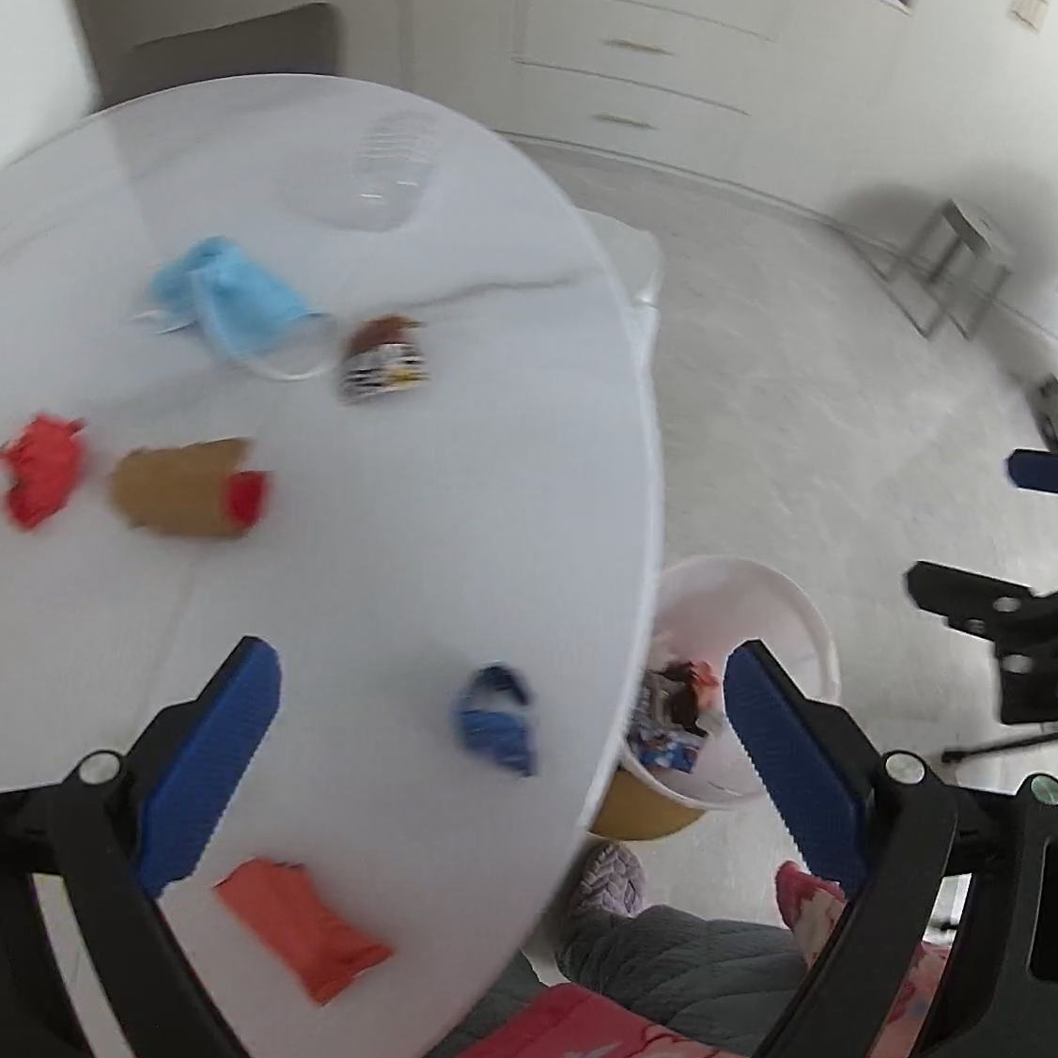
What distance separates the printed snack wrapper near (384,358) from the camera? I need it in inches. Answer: 13.4 inches
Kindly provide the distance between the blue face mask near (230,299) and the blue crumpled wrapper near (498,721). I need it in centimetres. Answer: 31.7 centimetres
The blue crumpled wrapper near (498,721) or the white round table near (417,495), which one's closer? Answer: The blue crumpled wrapper
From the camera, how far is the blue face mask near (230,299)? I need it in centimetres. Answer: 35.1 centimetres
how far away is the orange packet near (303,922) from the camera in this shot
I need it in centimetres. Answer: 19.3 centimetres
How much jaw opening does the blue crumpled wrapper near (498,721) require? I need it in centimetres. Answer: 3.4 centimetres
